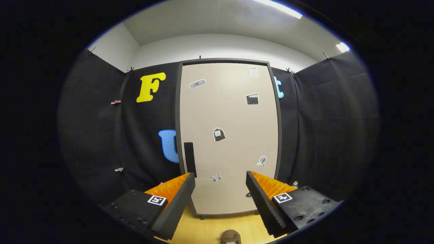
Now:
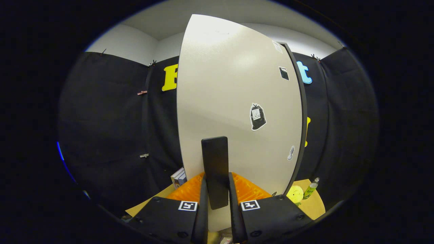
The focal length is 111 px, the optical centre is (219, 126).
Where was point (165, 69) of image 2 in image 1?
[142, 78]
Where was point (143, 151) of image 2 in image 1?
[118, 165]
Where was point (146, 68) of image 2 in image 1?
[122, 74]
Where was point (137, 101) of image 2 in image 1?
[111, 110]
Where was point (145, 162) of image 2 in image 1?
[121, 176]
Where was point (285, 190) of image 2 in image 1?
hidden
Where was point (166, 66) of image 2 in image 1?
[144, 75]
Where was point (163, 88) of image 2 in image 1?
[138, 100]
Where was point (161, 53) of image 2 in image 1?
[140, 60]
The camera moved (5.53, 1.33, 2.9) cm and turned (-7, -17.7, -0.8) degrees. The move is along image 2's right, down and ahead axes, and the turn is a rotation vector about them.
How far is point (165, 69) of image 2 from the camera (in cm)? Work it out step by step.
In image 1: (142, 78)
Lens distortion: too large to triangulate
Depth ≈ 84.4 cm
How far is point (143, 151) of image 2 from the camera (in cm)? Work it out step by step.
In image 1: (118, 165)
Lens distortion: too large to triangulate
Depth ≈ 83.9 cm
